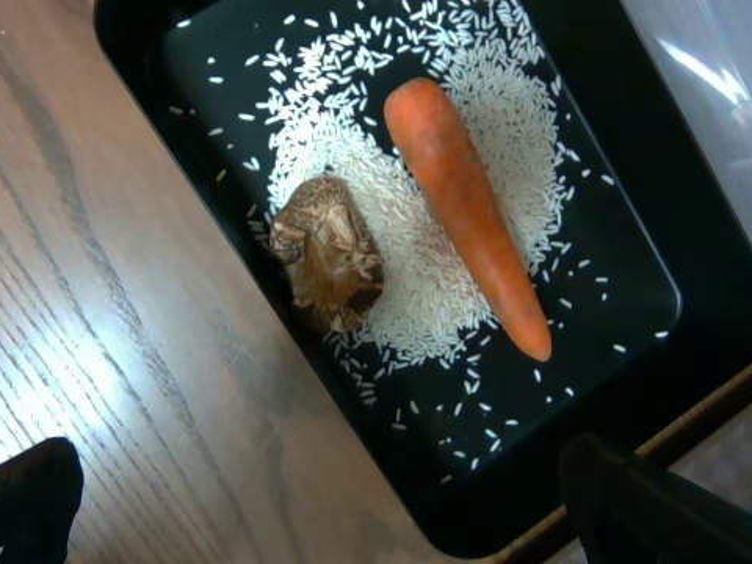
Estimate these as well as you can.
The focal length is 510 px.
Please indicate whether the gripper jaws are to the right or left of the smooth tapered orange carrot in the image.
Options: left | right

left

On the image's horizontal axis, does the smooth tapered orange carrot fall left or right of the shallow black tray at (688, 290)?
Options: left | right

left

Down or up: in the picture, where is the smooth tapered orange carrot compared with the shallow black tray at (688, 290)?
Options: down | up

up

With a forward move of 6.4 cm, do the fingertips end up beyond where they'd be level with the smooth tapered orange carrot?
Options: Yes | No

No

